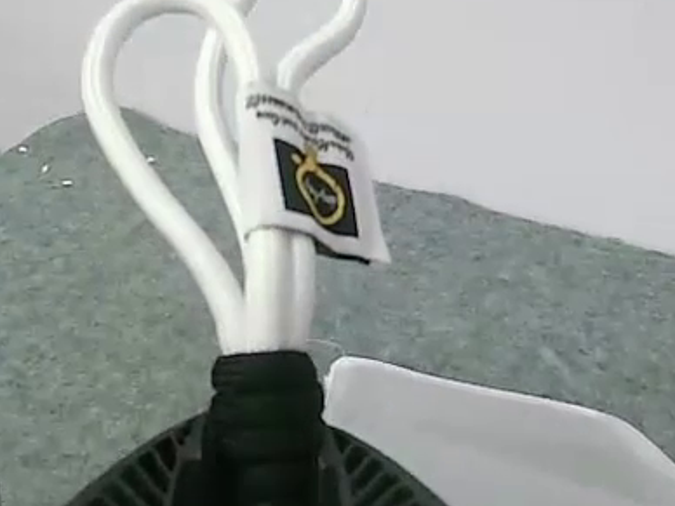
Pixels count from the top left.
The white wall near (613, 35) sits 0.533 m from the camera.
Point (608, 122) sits 0.565 m from the camera.
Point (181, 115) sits 0.784 m from the camera.
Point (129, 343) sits 0.496 m from the camera.
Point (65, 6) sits 0.779 m from the camera.
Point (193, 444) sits 0.119 m from the camera.
